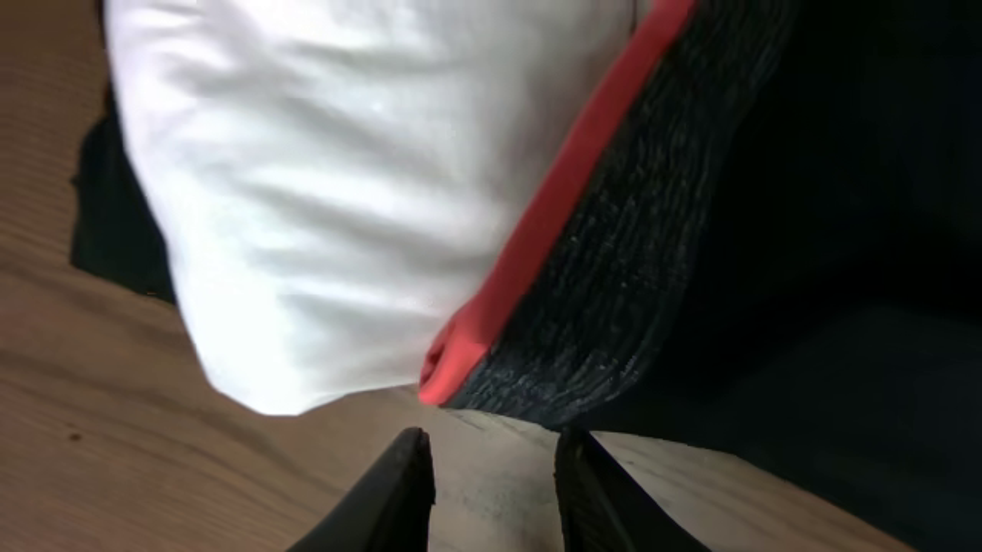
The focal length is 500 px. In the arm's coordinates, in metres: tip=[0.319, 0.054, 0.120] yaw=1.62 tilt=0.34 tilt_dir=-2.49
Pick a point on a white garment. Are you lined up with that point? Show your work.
White garment: at (353, 183)
Where the gripper would land: (548, 301)
Offset right in the image ≈ -0.051 m
Offset up in the image ≈ 0.050 m
Image right, in the arm's axes = (cos(yaw), sin(yaw)) = (cos(1.62), sin(1.62)) = (-0.049, 0.999)
Image up, in the arm's axes = (-sin(yaw), cos(yaw)) = (-0.999, -0.049)
Move = offset right * image right + offset up * image up = -0.051 * (-0.049, 0.999) + 0.050 * (-0.999, -0.049) = (-0.047, -0.053) m
Goal = tip + move = (0.319, 0.054) + (-0.047, -0.053) = (0.272, 0.001) m
Length of the move = sqrt((-0.047)^2 + (-0.053)^2) = 0.071 m
Lined up (within 0.02 m)? 0.071 >= 0.02, so no
